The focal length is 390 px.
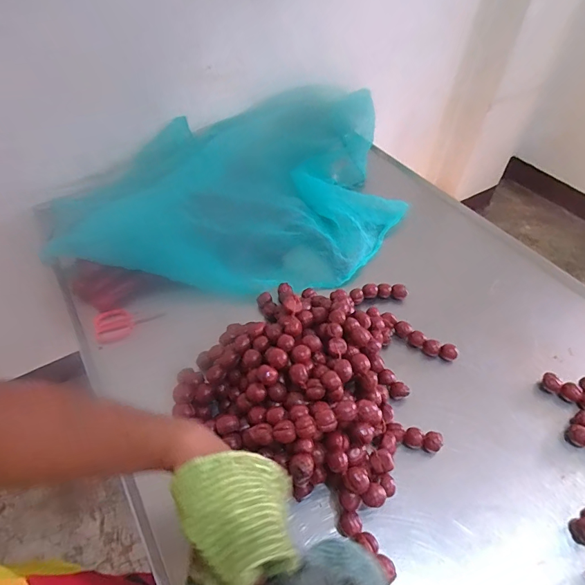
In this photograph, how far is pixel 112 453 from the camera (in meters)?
0.403

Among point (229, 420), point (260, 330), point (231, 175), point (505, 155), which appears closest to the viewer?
point (229, 420)

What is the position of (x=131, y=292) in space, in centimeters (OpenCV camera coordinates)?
(-36.9, 0.1, 90.2)

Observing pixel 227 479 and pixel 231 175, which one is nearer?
pixel 227 479

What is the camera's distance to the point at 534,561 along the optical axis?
601 millimetres

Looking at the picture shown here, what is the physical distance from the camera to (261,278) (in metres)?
0.960

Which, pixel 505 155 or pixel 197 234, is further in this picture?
pixel 505 155

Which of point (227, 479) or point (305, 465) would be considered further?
point (305, 465)

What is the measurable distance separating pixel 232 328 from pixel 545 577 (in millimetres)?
655

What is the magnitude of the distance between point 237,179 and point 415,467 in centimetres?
80.5

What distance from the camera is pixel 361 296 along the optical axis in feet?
2.977

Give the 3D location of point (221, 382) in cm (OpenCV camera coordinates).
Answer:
(-12.9, 16.4, 71.9)

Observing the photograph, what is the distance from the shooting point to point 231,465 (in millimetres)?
382

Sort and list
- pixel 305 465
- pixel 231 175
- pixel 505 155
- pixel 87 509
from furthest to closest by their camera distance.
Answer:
pixel 505 155 > pixel 87 509 > pixel 231 175 > pixel 305 465

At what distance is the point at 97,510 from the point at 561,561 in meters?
1.307

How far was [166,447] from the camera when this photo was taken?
1.309ft

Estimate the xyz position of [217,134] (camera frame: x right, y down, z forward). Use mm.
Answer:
(-216, -455, 1136)

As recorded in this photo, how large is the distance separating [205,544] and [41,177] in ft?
3.759

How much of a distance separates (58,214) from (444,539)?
112.0 cm

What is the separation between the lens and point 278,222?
1.008m

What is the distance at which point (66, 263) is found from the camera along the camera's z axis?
2.991 ft

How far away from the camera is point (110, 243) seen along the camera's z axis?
931 mm

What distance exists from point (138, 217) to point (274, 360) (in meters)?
0.562
